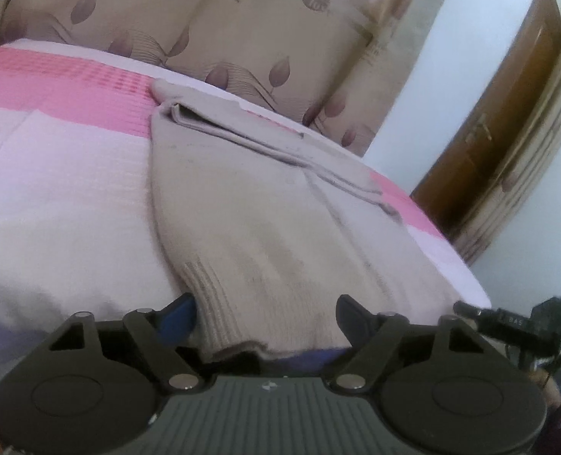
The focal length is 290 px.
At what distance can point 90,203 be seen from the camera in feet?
0.526

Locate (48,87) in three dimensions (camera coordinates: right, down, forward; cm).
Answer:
(-28.9, -18.0, 23.3)

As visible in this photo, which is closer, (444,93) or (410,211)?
(410,211)

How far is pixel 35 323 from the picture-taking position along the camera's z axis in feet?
0.289

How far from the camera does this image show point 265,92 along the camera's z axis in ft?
2.170

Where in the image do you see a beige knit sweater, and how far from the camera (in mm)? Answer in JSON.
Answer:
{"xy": [256, 220], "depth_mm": 228}

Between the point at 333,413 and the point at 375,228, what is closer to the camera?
the point at 333,413

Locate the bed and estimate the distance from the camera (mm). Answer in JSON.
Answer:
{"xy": [50, 214], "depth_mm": 133}

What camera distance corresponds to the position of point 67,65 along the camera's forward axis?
12.15 inches

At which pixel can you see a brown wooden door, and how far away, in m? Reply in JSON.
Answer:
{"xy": [492, 128], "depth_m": 1.005}

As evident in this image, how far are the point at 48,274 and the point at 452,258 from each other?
732 mm

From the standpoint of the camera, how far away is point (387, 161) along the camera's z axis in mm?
973

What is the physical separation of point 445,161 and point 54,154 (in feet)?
4.254

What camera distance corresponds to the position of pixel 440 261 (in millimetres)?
498

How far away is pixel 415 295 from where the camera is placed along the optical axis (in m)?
0.291

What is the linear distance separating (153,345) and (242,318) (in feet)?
0.220

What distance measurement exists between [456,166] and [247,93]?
1013 mm

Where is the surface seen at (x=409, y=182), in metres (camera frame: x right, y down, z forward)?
(0.542, -0.188, 1.093)

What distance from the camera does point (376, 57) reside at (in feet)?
1.978

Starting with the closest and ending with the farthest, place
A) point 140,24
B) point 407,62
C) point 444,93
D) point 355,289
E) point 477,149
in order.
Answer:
point 355,289 → point 140,24 → point 407,62 → point 444,93 → point 477,149
